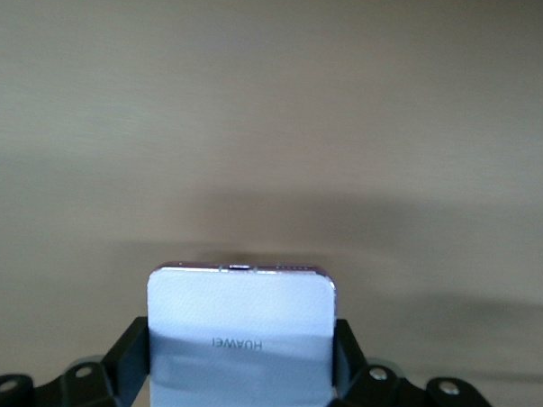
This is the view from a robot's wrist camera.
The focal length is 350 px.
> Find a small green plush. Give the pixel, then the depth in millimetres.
I can't spot any small green plush.
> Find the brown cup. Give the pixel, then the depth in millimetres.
I can't see the brown cup here.
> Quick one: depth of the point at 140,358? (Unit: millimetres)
roughly 136 millimeters
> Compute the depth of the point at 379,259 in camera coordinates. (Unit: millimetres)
roughly 204 millimeters
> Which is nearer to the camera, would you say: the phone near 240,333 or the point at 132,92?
the phone near 240,333
